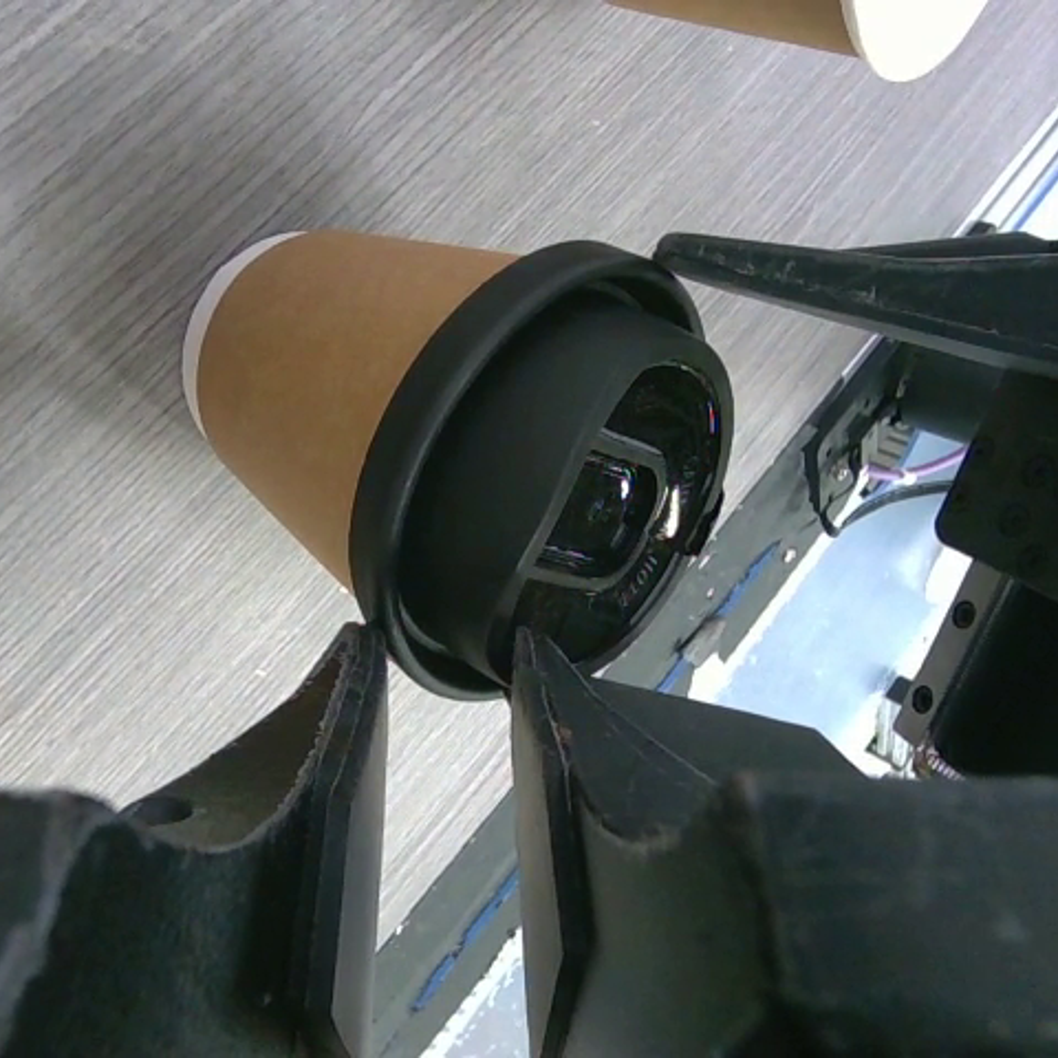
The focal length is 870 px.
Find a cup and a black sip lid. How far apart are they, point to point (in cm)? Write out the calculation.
Cup: pixel (486, 430), depth: about 13.2 cm
Black sip lid: pixel (538, 494), depth: about 12.8 cm
Offset across the image: about 1.3 cm
Depth offset = 13.2 - 12.8 = 0.4 cm
Distance = sqrt(offset across the image^2 + depth offset^2) = sqrt(1.3^2 + 0.4^2) = 1.4 cm
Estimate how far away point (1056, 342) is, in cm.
11.8
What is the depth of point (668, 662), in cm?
45.8
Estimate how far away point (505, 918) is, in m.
0.441
